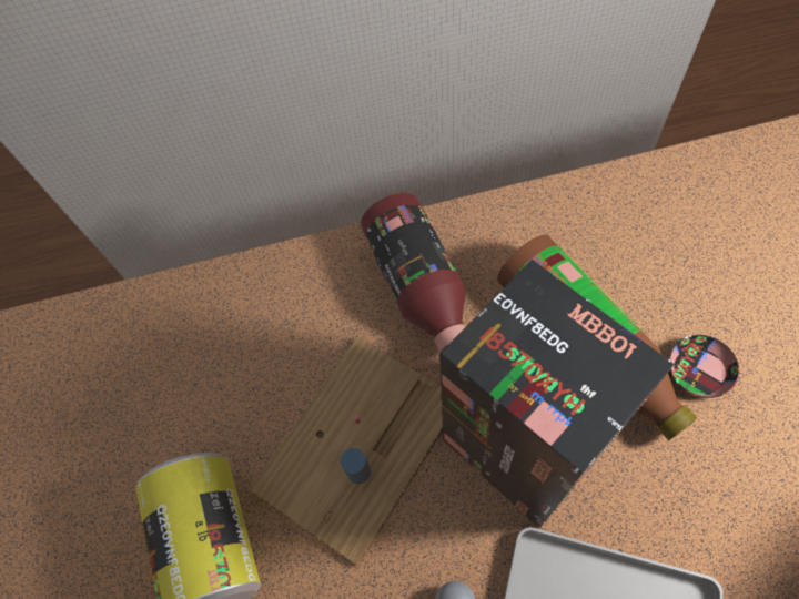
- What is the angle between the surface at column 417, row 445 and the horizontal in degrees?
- About 0 deg
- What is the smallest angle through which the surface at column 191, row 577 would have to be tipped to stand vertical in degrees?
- About 90 deg
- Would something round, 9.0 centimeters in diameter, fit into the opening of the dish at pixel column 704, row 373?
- No
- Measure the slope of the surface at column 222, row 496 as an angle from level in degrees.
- About 58 deg
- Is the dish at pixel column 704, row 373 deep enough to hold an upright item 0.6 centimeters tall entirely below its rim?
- Yes
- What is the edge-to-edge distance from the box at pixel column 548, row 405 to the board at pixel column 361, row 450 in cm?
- About 0.5 centimeters
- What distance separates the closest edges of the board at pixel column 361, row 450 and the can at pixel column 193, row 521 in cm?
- About 1.4 centimeters
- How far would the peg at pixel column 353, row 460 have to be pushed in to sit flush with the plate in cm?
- About 4.1 centimeters
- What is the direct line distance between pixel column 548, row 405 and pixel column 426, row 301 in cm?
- About 21.8 centimeters
